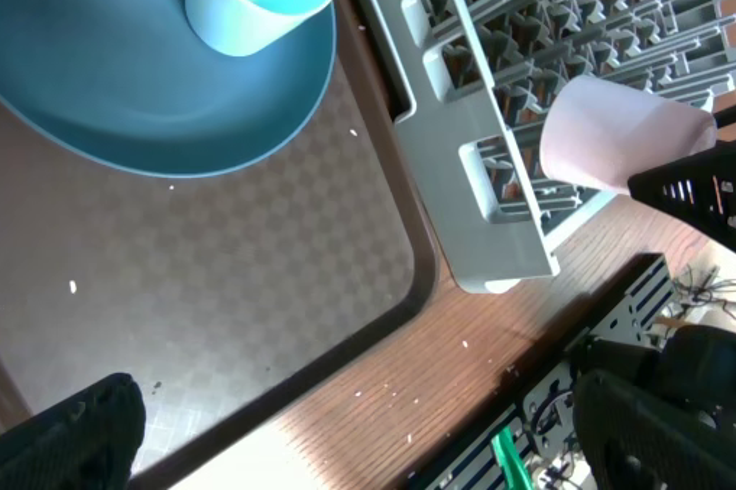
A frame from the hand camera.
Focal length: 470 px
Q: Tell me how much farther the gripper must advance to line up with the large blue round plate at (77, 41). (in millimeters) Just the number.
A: 214
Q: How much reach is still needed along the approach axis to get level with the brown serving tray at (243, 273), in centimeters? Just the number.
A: 19.7
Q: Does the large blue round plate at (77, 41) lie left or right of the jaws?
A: left
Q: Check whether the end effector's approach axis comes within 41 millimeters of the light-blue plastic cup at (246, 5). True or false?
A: false
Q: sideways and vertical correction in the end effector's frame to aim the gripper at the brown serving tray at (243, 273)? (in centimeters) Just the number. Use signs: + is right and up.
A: [-7.4, -9.1]
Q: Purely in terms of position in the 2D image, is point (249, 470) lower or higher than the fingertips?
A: lower
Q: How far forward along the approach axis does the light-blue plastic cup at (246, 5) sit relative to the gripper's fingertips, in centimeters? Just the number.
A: 18.3
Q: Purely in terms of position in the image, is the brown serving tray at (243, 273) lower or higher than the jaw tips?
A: higher
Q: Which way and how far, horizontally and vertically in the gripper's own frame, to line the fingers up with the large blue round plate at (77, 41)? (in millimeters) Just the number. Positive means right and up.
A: [-158, 52]
